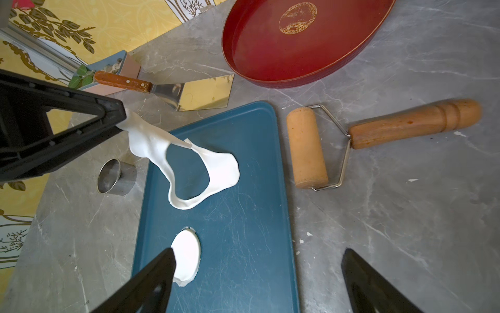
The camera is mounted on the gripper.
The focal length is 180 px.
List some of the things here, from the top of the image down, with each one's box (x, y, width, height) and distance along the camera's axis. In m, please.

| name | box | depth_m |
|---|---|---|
| red round pan | [222, 0, 174, 88] | 0.337 |
| rectangular planter box | [78, 50, 63, 46] | 0.485 |
| metal spatula | [94, 71, 140, 40] | 0.364 |
| wooden dough roller | [287, 99, 195, 92] | 0.203 |
| blue tray | [132, 102, 167, 211] | 0.246 |
| white dough circle | [171, 228, 30, 59] | 0.270 |

